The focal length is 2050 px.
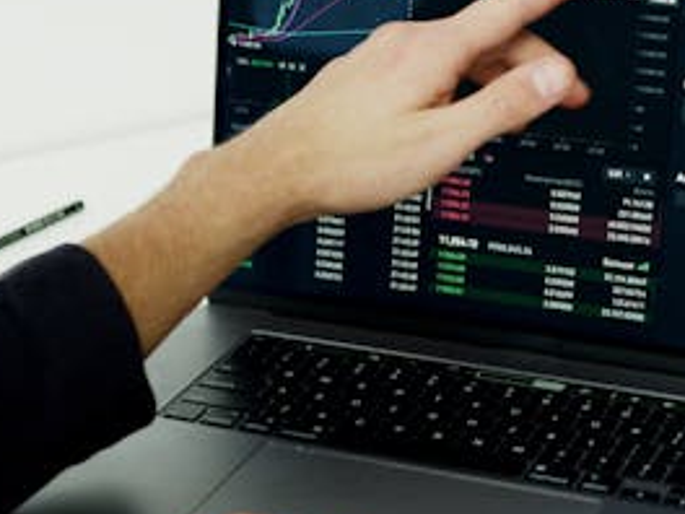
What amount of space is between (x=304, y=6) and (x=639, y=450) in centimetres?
40

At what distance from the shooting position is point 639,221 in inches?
52.6

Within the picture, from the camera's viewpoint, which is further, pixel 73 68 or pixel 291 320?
pixel 73 68

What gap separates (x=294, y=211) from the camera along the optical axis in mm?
1254

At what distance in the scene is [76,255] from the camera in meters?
1.14

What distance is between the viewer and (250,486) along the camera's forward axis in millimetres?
1148

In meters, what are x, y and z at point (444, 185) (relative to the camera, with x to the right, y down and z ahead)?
(0.07, -0.05, 1.38)

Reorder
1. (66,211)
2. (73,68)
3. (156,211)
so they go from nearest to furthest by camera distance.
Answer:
(156,211) → (66,211) → (73,68)

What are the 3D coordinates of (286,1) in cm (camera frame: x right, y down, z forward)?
(-4, -17, 140)

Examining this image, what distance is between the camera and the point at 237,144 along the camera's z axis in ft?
4.15

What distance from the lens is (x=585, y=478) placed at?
3.81 ft

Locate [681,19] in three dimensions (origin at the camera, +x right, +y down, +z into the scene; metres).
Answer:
(0.21, -0.15, 1.31)

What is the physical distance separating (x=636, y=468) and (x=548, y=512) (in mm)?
80

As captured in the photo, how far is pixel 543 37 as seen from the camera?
1.33 meters

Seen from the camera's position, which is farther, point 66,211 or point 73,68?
point 73,68

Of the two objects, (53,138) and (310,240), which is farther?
(53,138)

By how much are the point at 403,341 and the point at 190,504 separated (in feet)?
1.00

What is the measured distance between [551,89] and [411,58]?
9 centimetres

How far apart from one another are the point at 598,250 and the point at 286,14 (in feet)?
0.87

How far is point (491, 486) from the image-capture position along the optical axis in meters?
1.15

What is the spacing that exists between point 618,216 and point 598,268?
4 centimetres

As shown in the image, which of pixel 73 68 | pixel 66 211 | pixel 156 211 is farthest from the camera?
pixel 73 68

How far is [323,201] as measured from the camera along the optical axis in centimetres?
125
